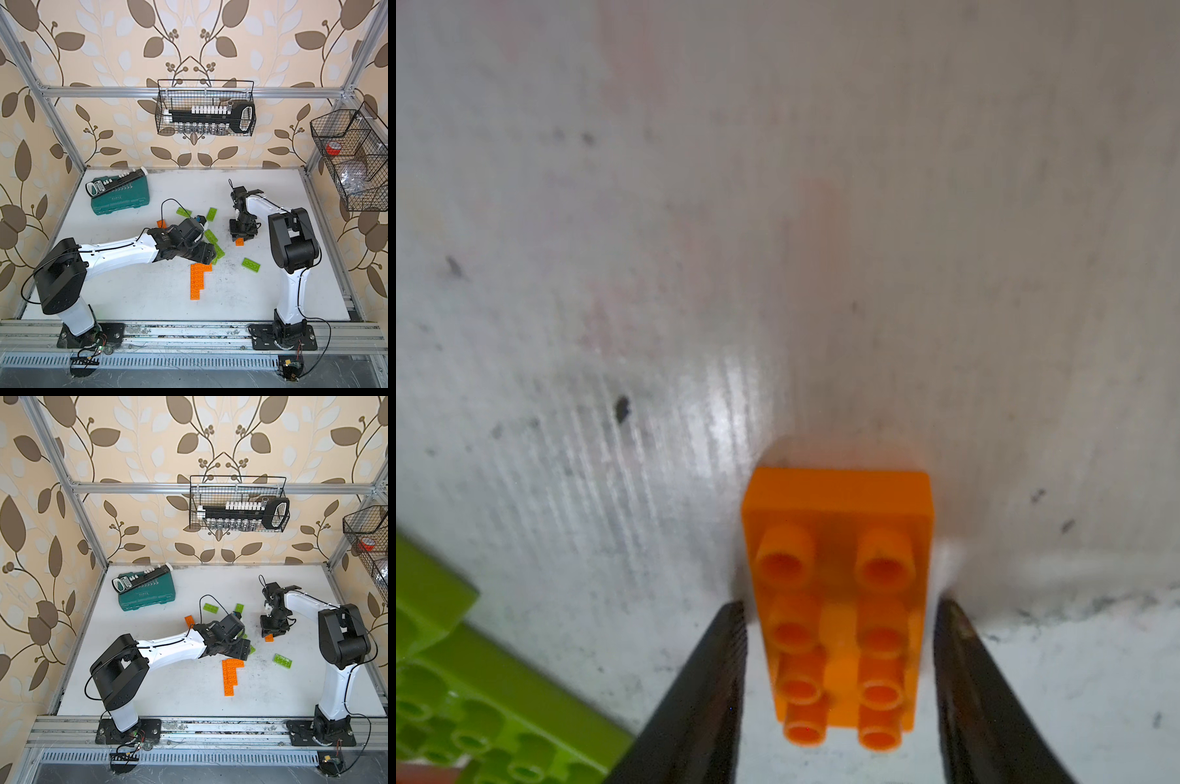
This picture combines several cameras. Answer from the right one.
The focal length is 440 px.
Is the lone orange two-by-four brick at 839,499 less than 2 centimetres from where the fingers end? nope
